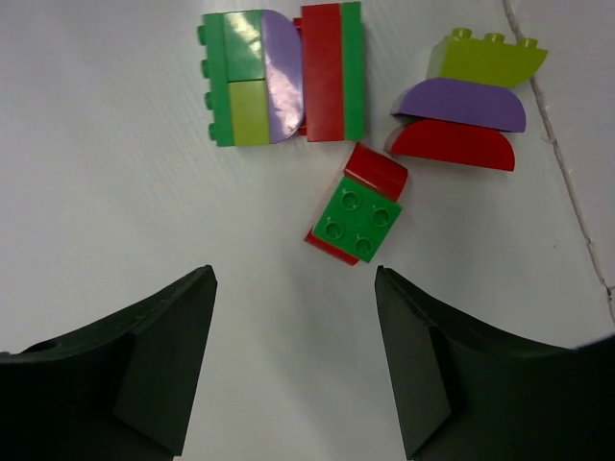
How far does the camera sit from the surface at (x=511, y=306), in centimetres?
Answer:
24.0 cm
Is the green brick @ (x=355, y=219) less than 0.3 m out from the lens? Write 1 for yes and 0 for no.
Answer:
1
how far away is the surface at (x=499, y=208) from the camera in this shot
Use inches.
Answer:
8.8 in
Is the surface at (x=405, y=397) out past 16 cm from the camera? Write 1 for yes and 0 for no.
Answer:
0
